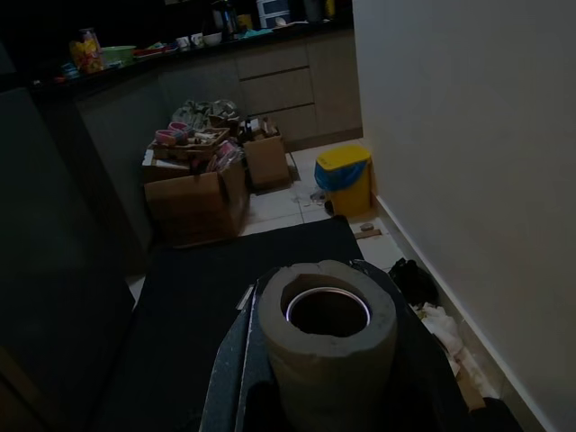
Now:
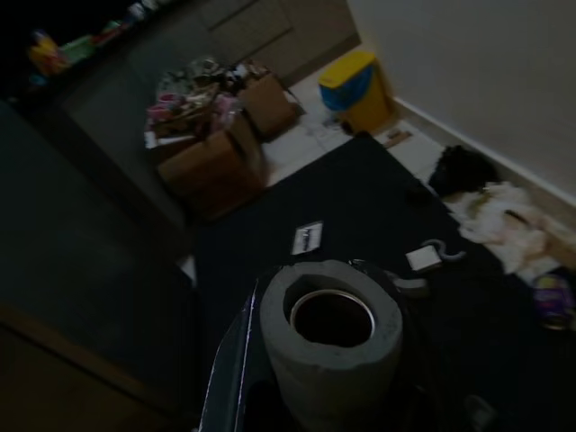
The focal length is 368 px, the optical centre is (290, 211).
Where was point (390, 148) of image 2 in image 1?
[359, 240]
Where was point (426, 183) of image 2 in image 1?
hidden
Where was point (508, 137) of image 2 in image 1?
[452, 268]
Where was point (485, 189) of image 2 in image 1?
[423, 308]
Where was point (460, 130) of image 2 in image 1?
[419, 246]
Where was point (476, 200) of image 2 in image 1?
hidden
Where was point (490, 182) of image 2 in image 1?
[428, 303]
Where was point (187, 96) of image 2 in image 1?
[197, 131]
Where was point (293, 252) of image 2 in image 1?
[237, 306]
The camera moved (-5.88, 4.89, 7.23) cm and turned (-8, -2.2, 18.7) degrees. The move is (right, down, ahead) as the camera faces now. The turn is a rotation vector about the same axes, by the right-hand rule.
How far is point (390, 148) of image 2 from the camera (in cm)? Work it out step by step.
Same point in image 1: (359, 240)
Lens distortion: small
Corrected for the turn = (359, 240) rotated by (8, 2.2, -18.7) degrees = (371, 163)
Parallax in x = 371 - 390 = -19 px
Pixels from centre = 371 - 290 = 81 px
Depth = (focal length * move right - pixels from centre * move ahead) / parallax = (368 * (-5.88) - 81 * 7.23) / (-19) = (-2163.84 - 585.63) / (-19) = -2749.47 / (-19) = 144.7 cm
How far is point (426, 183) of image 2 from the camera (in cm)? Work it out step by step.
Same point in image 1: hidden, so can't triangulate
Depth: about 120.3 cm
